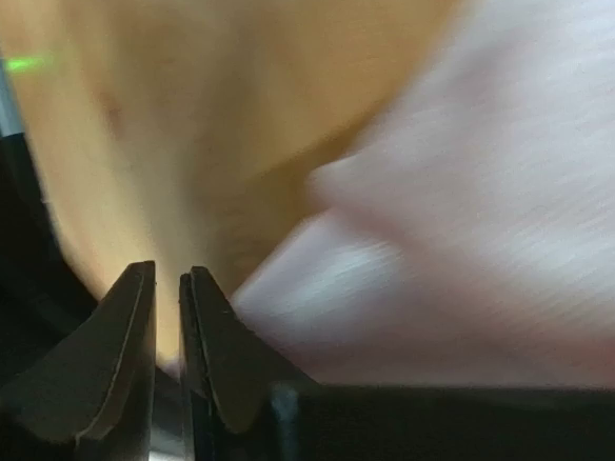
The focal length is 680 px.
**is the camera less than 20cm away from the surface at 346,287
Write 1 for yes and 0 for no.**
1

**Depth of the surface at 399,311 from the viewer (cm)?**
I'd estimate 11.6cm.

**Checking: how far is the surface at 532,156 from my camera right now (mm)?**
It's roughly 88mm from the lens.

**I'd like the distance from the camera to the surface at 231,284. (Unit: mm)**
About 165mm from the camera.

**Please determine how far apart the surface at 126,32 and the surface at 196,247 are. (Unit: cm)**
Estimated: 6.0cm.

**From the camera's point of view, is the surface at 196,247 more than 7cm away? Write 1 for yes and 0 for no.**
1

